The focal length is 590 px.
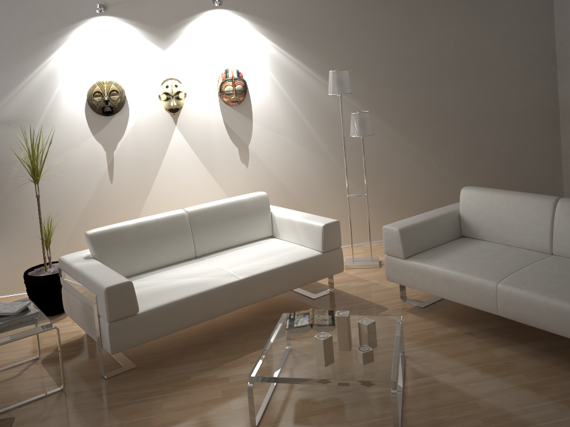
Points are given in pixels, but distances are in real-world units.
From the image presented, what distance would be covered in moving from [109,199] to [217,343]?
73.6 inches

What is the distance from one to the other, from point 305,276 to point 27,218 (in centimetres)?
248

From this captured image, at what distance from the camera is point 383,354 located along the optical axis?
10.1 feet

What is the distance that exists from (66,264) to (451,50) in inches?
153

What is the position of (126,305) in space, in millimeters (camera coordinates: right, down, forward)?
(-895, 510, 3478)

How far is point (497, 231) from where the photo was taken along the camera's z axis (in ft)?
13.5

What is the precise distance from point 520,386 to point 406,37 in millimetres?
3337

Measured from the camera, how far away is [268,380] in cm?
298

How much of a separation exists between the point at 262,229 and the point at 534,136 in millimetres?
3050

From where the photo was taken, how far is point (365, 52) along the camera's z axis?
210 inches

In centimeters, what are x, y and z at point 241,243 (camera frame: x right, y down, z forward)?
(-33, 22, 462)

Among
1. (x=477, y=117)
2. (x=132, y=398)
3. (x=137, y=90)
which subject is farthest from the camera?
(x=477, y=117)

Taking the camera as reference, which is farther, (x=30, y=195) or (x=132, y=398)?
(x=30, y=195)

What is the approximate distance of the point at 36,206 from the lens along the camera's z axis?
5.04m

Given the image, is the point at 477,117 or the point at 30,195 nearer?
the point at 30,195

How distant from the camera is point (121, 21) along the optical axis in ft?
15.9

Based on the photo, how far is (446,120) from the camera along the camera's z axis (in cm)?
564

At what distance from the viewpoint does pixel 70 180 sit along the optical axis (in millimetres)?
5045

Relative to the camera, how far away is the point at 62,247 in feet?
16.9

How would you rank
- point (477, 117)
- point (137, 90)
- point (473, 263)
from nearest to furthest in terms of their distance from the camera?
point (473, 263)
point (137, 90)
point (477, 117)

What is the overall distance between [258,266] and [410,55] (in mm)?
2642

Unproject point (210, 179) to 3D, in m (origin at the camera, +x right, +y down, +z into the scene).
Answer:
(-0.66, -0.30, 5.29)
